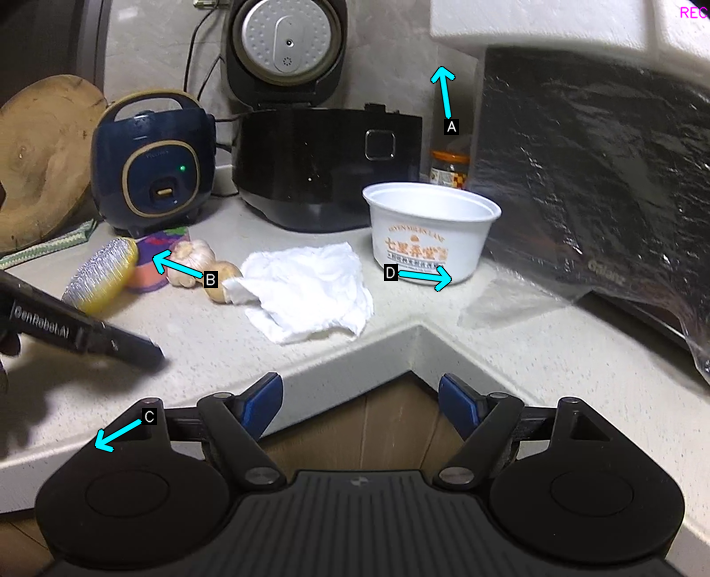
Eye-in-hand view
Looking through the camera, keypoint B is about 28.2 cm away.
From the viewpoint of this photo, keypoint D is 31.9 cm away.
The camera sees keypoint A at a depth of 48.8 cm.
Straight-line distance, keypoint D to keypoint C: 31.0 cm.
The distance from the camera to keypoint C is 5.2 cm.
